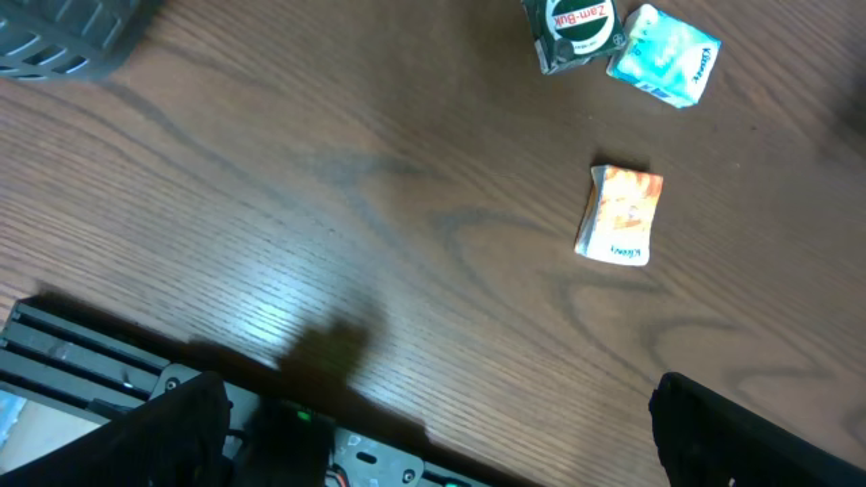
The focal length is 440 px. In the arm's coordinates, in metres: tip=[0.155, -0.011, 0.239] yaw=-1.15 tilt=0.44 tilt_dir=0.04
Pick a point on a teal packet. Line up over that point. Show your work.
Teal packet: pixel (666, 61)
Spot straight below the gripper: (379, 270)
Offset right in the picture ≈ 0.218 m
Offset up in the picture ≈ 0.164 m
Picture right, in the arm's axes = (cos(yaw), sin(yaw)) = (cos(-1.15), sin(-1.15)) = (0.408, -0.913)
Picture up, in the arm's axes = (-sin(yaw), cos(yaw)) = (0.913, 0.408)
Move = offset right × picture right + offset up × picture up = 0.218 × (0.408, -0.913) + 0.164 × (0.913, 0.408) = (0.239, -0.132) m
New position = tip + move = (0.155, -0.011) + (0.239, -0.132) = (0.394, -0.143) m
Length of the move = √(0.239² + (-0.132)²) = 0.273 m
Lined up before the move (within 0.02 m)? 0.273 ≥ 0.02, so no
